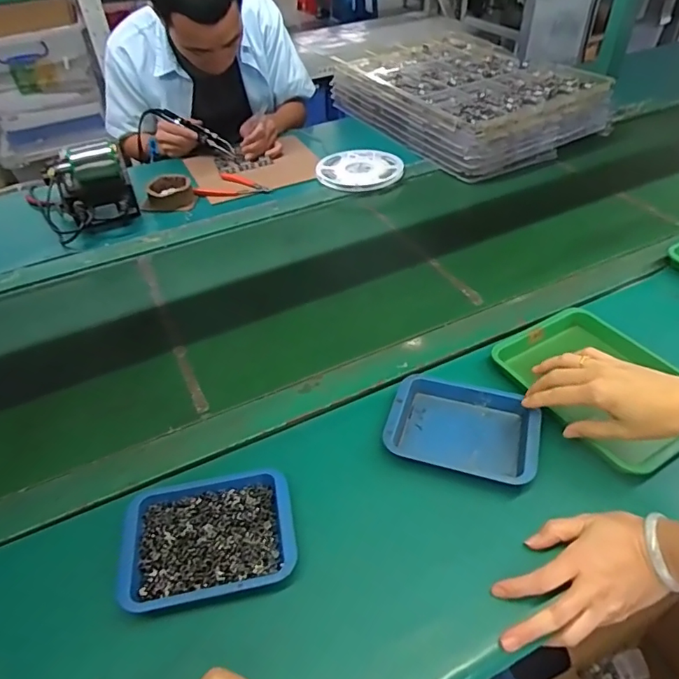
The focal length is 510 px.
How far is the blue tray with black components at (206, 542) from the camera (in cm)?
49.1
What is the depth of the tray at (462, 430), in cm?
57.0
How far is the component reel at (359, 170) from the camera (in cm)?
105.3
